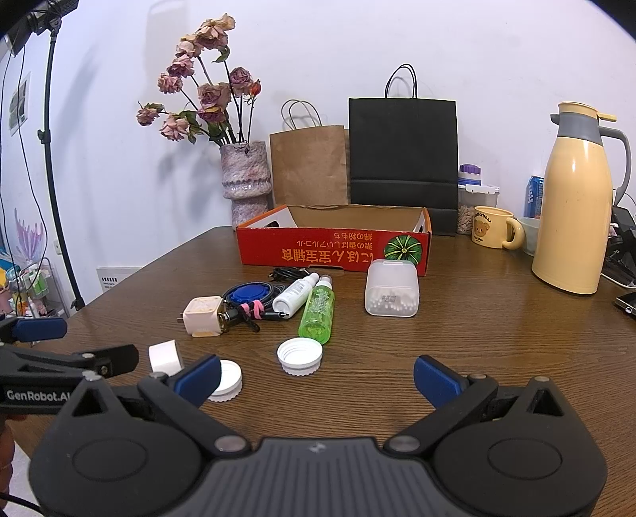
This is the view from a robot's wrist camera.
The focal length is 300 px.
What distance separates the point at (475, 321) from the camera in millimeters? Tell me briefly.
The point at (475, 321) sits about 318 mm away.
Need depth of the point at (129, 270) from the camera. Measure in millimeters. Tell me briefly.
The point at (129, 270) sits about 1071 mm away.
Say how much deeper the point at (286, 112) sits than the point at (557, 301). Measure in millimeters. Tell me briefly.
The point at (286, 112) sits 372 mm further back.
In this image, which is closer: the point at (441, 301) or the point at (364, 414)? Tell me briefly.
That would be the point at (364, 414).
Work out how far the point at (546, 402) is from the camera's viewpoint. Measure in millimeters. Tell me briefly.
Maybe 66 mm.
